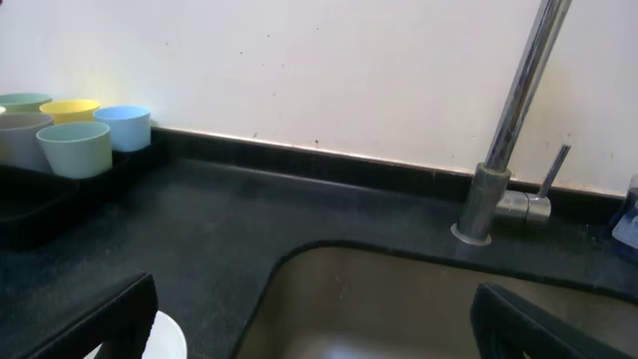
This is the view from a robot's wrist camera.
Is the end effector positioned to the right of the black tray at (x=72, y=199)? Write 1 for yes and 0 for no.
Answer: 1
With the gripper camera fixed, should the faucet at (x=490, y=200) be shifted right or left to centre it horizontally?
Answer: left
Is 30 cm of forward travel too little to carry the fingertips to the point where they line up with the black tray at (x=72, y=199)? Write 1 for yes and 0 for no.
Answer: 0
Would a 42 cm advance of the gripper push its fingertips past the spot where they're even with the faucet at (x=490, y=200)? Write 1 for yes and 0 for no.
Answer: 1
